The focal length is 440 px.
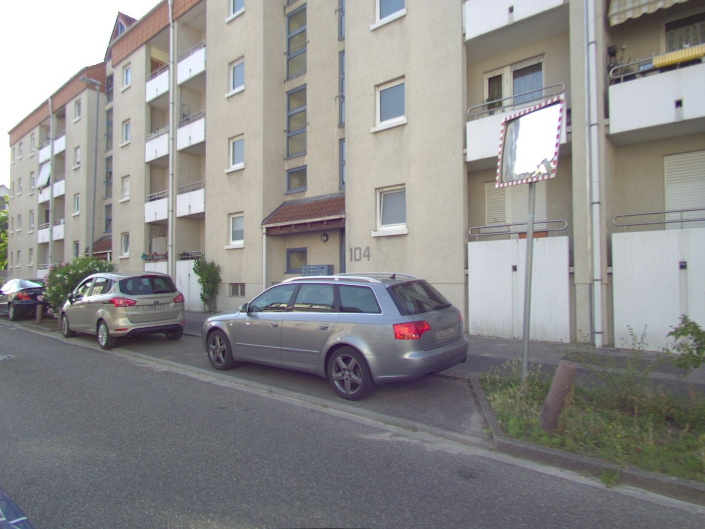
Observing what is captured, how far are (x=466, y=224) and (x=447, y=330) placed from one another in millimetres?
5500

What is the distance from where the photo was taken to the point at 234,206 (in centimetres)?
1567

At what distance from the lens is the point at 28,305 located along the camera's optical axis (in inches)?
558

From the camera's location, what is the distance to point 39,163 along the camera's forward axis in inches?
1188

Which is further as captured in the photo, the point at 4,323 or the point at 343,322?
the point at 4,323

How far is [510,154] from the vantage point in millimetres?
6040

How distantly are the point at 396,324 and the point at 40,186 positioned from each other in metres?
33.8

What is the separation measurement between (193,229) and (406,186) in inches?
448

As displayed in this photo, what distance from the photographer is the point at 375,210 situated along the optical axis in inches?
465

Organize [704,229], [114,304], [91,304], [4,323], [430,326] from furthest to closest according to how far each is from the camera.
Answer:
[4,323]
[91,304]
[114,304]
[704,229]
[430,326]

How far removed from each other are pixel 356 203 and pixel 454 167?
2.94 metres

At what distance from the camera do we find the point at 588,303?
8.64 meters

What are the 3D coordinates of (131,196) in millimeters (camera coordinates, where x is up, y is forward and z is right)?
(3192, 20848, -10712)

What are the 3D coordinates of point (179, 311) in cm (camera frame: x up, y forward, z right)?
(-99, 947, -381)

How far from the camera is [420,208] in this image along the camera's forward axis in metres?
10.9

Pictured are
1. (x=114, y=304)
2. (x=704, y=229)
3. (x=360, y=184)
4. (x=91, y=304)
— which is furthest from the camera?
(x=360, y=184)

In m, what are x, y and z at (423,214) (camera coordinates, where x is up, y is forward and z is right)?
(1.18, 10.87, 1.72)

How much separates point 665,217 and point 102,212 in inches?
1049

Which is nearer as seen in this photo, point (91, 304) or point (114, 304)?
point (114, 304)

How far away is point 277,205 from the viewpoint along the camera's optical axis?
15.2m

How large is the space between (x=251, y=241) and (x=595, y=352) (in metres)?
10.7

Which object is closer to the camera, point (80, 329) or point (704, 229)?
point (704, 229)

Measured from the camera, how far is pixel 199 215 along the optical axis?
17145 mm
